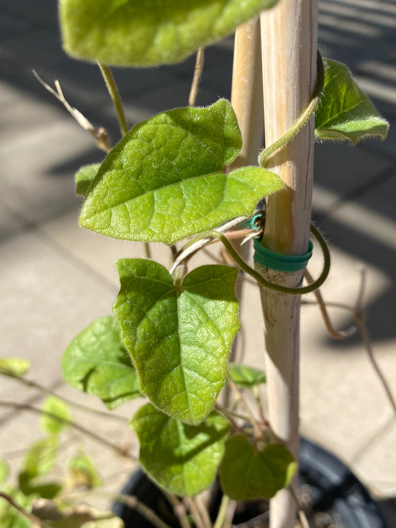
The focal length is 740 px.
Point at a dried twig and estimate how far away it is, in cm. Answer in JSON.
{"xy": [79, 116], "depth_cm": 25.4}
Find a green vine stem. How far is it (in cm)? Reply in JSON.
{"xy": [120, 114], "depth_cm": 22.9}
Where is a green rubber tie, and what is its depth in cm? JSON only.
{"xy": [280, 258], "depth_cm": 21.0}
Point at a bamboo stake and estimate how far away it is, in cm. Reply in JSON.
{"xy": [245, 112], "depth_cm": 23.6}
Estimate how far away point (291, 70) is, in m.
0.180
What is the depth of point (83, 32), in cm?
14.2
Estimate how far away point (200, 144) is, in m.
0.193
